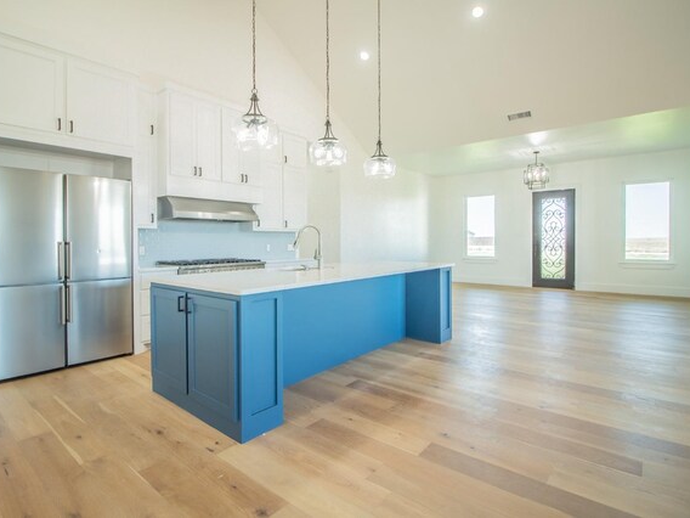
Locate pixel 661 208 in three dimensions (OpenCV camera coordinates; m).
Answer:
(6.23, -0.99, 7.78)

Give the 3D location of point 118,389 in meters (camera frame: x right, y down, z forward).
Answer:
(-1.74, 1.00, 2.91)

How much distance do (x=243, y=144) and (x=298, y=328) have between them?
1.51 m

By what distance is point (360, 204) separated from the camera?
24.7 ft

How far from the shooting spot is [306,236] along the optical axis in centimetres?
714

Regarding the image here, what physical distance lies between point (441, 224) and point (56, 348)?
361 inches

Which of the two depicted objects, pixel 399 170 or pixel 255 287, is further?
pixel 399 170

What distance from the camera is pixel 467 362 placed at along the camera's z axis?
11.7 feet

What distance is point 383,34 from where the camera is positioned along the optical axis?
17.2 feet

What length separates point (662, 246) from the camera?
25.5 ft

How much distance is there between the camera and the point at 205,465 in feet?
6.29

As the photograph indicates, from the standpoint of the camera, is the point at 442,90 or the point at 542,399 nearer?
the point at 542,399

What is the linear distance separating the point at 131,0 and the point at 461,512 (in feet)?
17.5

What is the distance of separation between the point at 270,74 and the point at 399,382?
4837mm

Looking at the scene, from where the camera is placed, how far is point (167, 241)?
446 centimetres

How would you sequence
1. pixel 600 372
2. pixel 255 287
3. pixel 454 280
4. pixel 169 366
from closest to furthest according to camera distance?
1. pixel 255 287
2. pixel 169 366
3. pixel 600 372
4. pixel 454 280

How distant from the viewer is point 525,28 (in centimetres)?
453

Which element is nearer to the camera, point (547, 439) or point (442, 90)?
point (547, 439)

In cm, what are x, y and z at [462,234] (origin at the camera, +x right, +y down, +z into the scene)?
(312, -66, 1036)

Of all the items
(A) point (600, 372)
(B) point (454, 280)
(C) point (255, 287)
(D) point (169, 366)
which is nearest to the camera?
(C) point (255, 287)

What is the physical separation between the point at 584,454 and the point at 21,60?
15.8 ft

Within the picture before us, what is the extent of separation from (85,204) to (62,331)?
1.14 meters

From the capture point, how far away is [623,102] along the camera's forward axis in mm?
5021
